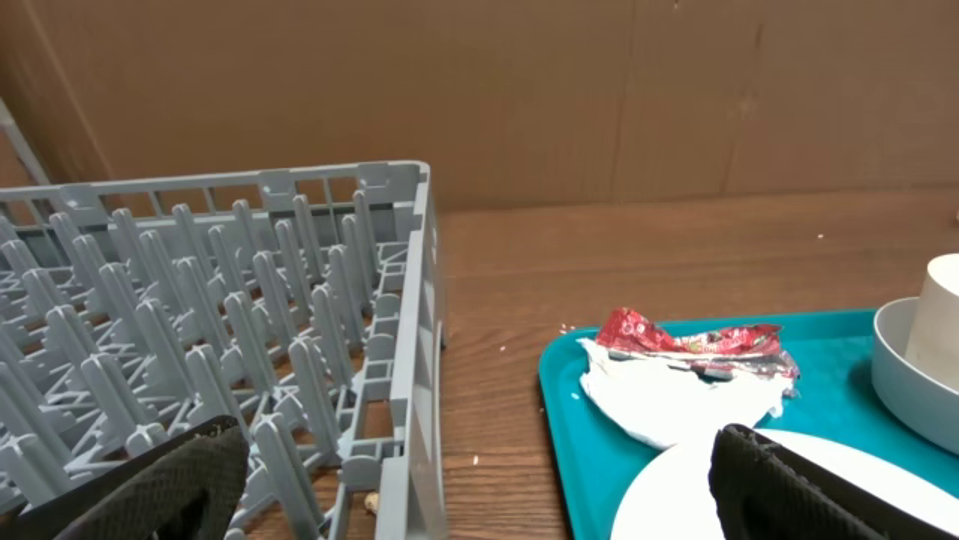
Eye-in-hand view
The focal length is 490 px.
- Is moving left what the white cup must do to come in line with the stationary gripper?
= Yes.
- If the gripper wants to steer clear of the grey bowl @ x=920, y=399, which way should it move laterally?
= left
